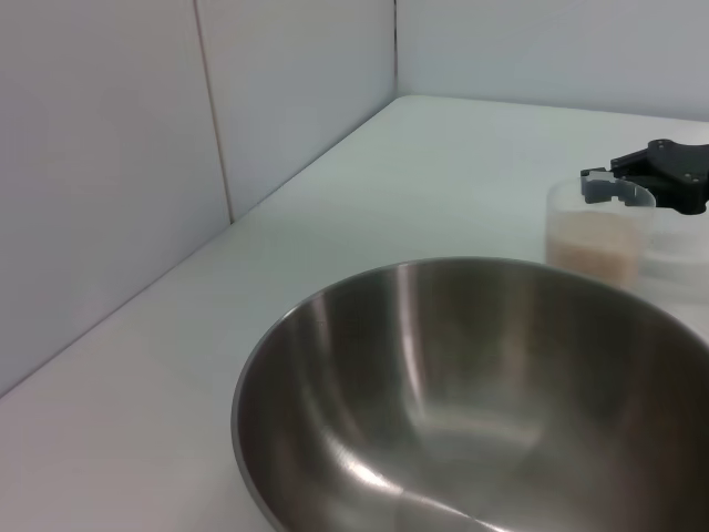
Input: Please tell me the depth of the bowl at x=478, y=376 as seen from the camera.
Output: Estimated at 0.402 m.
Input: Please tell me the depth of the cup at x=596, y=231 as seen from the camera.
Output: Estimated at 0.451 m.
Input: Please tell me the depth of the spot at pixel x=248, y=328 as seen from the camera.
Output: Estimated at 0.493 m.
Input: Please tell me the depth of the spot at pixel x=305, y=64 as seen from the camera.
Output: Estimated at 0.680 m.
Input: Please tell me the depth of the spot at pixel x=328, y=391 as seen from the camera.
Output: Estimated at 0.371 m.
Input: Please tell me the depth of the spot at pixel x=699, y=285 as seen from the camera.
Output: Estimated at 0.500 m.
